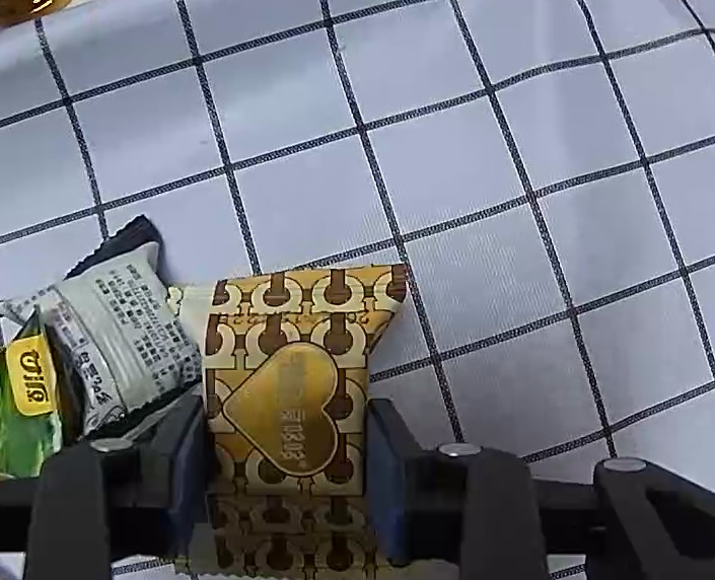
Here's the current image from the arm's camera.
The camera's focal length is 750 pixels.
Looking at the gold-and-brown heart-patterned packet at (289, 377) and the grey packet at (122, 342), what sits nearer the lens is the gold-and-brown heart-patterned packet.
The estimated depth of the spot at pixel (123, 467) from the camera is 3.8 in.
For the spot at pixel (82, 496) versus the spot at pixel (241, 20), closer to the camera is the spot at pixel (82, 496).
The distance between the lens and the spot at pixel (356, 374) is 5.4 in.
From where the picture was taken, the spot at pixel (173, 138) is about 8.4 in away.
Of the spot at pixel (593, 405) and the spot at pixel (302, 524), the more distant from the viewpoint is the spot at pixel (593, 405).
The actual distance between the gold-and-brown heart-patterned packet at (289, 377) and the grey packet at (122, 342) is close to 2.4 in.
